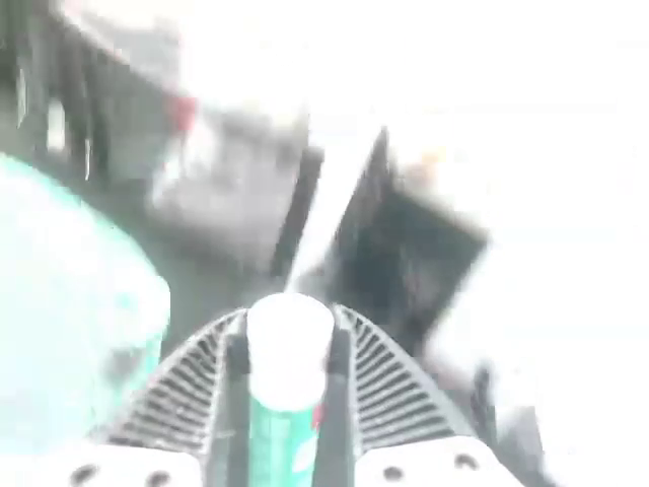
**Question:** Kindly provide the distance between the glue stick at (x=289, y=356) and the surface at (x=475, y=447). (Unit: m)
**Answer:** 0.049

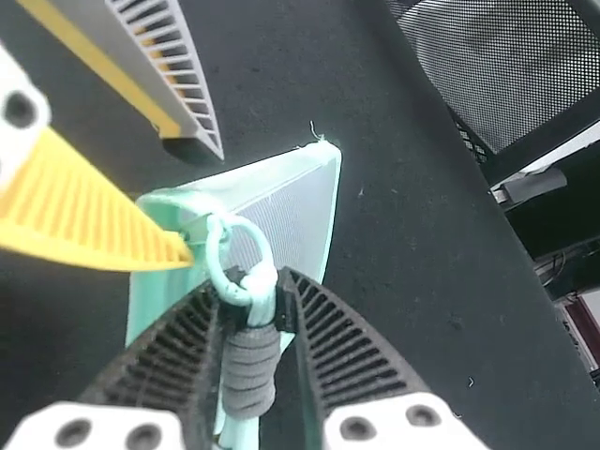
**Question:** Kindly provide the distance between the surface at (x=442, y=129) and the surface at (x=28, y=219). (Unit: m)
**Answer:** 0.483

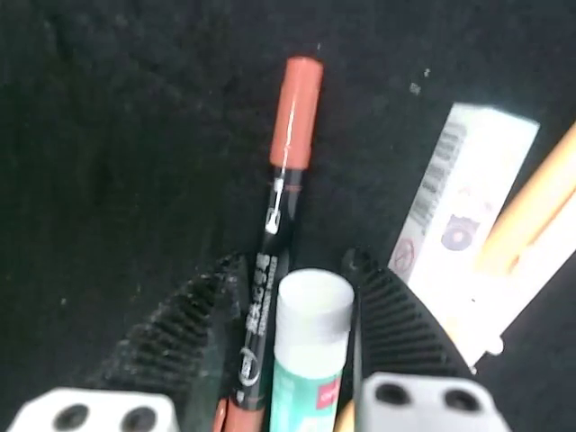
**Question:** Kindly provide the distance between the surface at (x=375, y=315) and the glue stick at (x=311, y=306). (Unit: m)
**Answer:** 0.016

